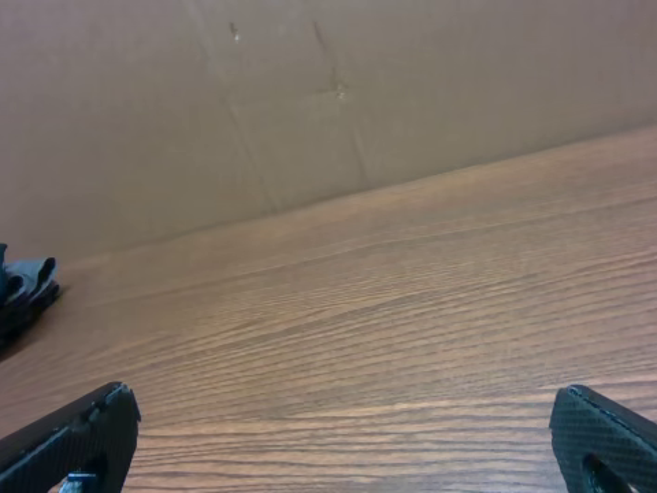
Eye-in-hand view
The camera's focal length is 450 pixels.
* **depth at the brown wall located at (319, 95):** 0.579 m.
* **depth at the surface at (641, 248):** 0.358 m.
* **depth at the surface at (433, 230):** 0.487 m.
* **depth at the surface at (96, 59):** 0.588 m.
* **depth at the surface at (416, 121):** 0.581 m.
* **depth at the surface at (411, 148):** 0.601 m.
